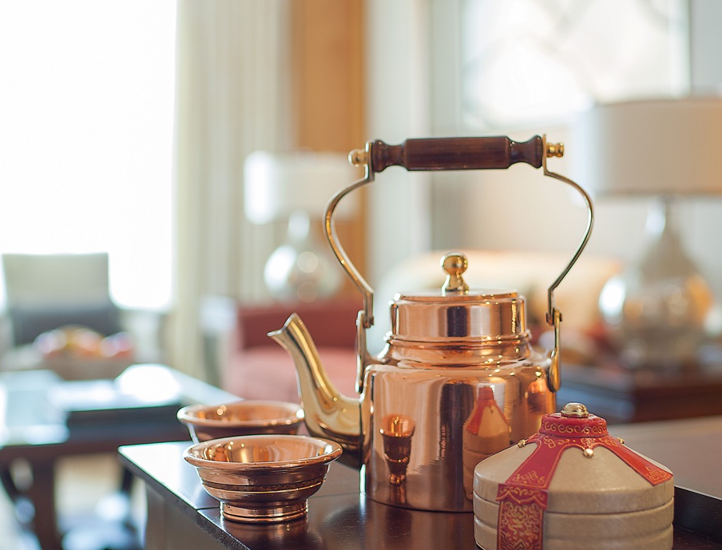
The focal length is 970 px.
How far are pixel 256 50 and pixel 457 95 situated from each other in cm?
150

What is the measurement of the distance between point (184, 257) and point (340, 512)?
4.97m

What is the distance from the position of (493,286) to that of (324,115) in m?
2.70

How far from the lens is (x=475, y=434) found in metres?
0.82

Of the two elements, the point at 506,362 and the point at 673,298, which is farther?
the point at 673,298

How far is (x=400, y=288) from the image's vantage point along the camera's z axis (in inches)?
165

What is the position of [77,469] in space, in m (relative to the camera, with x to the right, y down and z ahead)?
(-1.24, 0.85, 4.24)

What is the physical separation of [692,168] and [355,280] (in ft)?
5.58

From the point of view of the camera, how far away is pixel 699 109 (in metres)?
2.42

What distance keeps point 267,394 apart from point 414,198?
190 cm

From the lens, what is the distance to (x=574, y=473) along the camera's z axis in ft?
2.30

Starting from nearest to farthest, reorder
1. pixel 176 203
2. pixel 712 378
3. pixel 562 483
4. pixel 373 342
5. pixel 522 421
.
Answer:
pixel 562 483
pixel 522 421
pixel 712 378
pixel 373 342
pixel 176 203

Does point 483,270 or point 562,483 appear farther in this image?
point 483,270

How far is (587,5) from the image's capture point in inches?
158

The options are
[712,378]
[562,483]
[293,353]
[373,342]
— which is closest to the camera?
[562,483]

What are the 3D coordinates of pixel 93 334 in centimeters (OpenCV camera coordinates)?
(-119, 27, 430)

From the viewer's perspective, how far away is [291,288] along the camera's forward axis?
4.95 m

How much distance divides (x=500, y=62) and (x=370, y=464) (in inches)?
156

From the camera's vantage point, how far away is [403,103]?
5572 millimetres

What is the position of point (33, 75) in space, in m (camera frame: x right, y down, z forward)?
(-1.81, -1.10, 5.37)

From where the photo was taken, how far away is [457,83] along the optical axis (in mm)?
4991

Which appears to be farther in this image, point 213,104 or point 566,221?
point 213,104

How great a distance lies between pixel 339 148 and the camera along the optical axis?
6133mm
